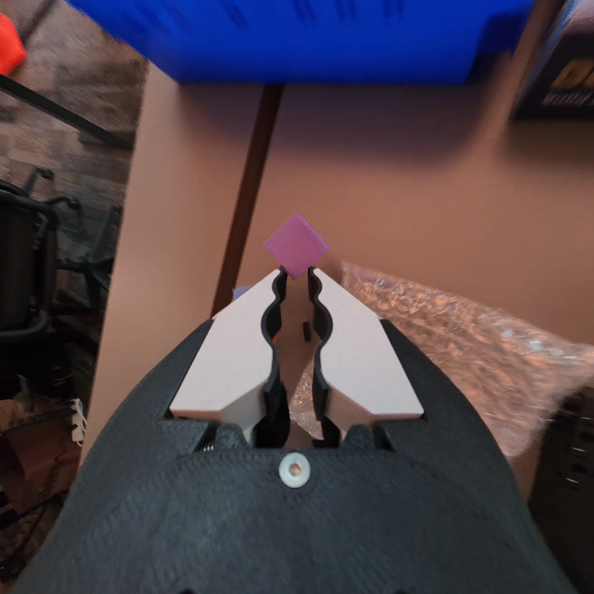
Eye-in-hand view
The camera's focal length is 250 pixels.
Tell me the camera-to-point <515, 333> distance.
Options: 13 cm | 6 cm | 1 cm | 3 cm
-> 13 cm
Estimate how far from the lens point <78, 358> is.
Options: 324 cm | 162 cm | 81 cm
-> 162 cm
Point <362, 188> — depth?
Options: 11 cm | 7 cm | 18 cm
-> 18 cm
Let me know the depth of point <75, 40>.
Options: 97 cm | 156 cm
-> 156 cm
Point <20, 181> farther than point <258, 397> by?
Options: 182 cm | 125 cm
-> 182 cm
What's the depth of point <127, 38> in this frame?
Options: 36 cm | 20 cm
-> 20 cm
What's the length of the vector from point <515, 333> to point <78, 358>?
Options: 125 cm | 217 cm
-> 217 cm
